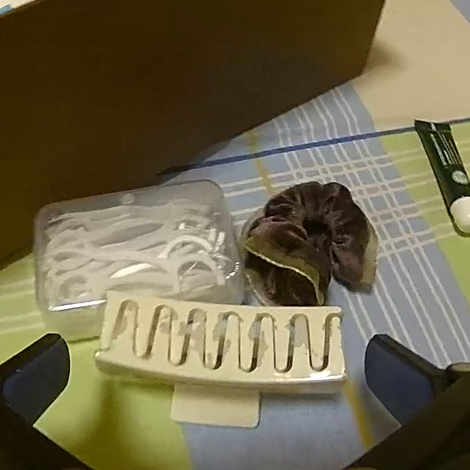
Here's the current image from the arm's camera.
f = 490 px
### To carry the dark velvet scrunchie over to the white cap @ (466, 216), should the arm head toward the left side of the frame?
No.

### When passing the white cap @ (466, 216) over to the dark velvet scrunchie, does the object travel leftward in the photo?
Yes.

